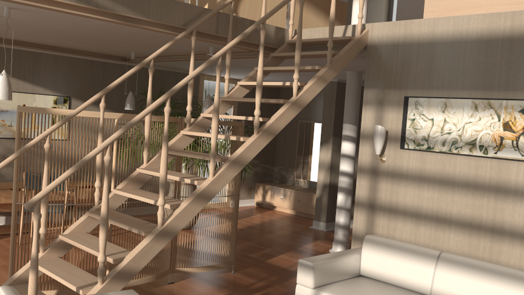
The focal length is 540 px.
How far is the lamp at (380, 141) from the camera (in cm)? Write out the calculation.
Endpoints: (381, 125), (380, 161)
True size ~ 34.0 cm
Size in pixels = sqrt((381 - 380)**2 + (161 - 125)**2) = 36 px
Distance = focal length * true size / size in pixels = 540 * 34.0 / 36 = 510.0 cm
